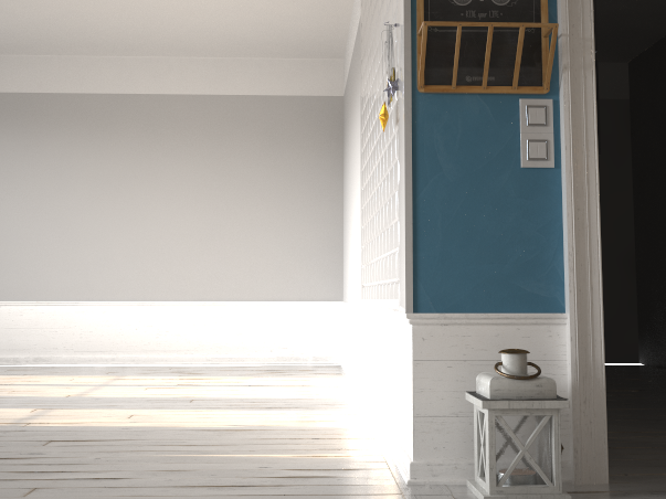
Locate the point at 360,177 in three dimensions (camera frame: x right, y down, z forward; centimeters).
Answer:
(19, -50, 675)

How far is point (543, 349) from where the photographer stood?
355 centimetres

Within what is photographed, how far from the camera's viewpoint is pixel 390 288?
4.13 meters

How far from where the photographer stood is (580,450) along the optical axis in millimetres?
3489

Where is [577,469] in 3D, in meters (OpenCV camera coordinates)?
(0.86, 0.77, 3.49)

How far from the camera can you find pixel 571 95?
356 centimetres

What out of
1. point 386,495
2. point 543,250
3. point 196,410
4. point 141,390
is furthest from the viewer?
point 141,390

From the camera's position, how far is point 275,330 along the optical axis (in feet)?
31.2

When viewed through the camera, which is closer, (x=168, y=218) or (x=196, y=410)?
(x=196, y=410)

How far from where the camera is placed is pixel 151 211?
9527 mm

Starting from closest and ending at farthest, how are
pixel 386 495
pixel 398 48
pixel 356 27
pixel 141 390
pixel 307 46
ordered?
1. pixel 386 495
2. pixel 398 48
3. pixel 141 390
4. pixel 356 27
5. pixel 307 46

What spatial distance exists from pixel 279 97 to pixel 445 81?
617cm

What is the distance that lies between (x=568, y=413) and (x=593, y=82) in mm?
1212

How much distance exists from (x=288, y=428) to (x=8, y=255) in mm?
5426

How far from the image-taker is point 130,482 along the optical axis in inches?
140

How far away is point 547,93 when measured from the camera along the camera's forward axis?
11.8ft

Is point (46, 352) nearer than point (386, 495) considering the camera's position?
No

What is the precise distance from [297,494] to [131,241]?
6.48m

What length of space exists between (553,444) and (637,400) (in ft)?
10.8

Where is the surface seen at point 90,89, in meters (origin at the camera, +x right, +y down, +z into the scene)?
(-2.39, -1.57, 9.56)

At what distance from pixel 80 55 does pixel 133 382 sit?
3.68 meters

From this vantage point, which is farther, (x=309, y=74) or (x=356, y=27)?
(x=309, y=74)

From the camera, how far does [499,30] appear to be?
11.8ft
